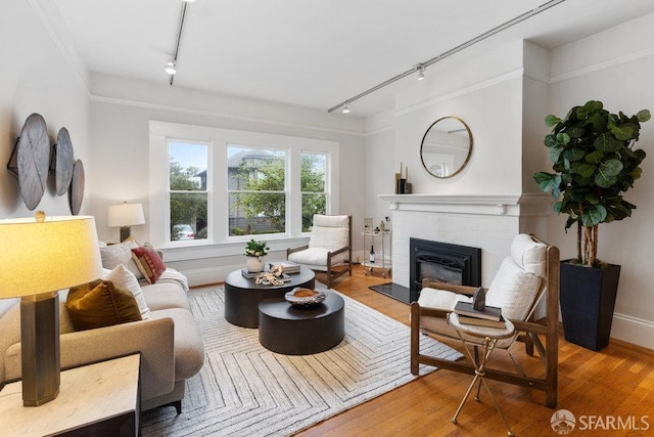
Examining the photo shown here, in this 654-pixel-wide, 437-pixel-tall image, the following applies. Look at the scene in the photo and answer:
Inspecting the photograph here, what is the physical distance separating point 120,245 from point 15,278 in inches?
92.7

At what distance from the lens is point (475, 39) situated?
3043mm

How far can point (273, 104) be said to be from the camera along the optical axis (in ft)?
16.7

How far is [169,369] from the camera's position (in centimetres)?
163

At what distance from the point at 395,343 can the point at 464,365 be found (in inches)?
28.7

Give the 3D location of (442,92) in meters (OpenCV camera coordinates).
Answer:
(1.42, -1.54, 3.83)

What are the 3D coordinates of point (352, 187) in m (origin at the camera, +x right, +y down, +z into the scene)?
(0.48, -0.59, 5.99)

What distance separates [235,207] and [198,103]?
1593 mm

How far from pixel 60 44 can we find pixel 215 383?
309 cm

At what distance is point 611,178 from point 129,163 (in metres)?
5.10

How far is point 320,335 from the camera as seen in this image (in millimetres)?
2586

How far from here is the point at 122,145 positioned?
407 centimetres

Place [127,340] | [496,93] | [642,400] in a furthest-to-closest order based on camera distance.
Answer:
[496,93] > [642,400] > [127,340]

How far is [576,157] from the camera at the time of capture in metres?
2.56

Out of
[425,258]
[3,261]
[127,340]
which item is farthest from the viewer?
[425,258]

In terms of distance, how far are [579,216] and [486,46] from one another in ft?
6.18

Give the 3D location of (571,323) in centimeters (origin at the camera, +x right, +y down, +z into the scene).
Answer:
(218, 94, 280)

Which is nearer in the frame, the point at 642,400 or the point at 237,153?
the point at 642,400

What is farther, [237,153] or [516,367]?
[237,153]

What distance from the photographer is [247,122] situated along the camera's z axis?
16.1 ft

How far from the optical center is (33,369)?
3.95 feet

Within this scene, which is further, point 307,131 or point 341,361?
point 307,131

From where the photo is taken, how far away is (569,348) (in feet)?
8.91
